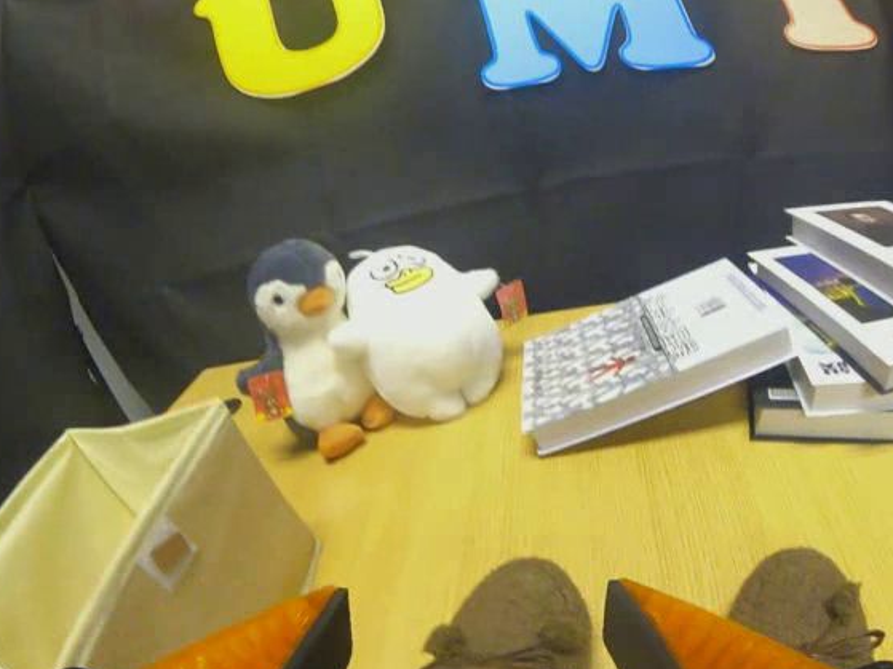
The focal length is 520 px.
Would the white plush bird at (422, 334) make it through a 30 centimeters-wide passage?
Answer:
yes
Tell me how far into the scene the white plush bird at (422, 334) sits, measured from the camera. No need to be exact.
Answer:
49 centimeters
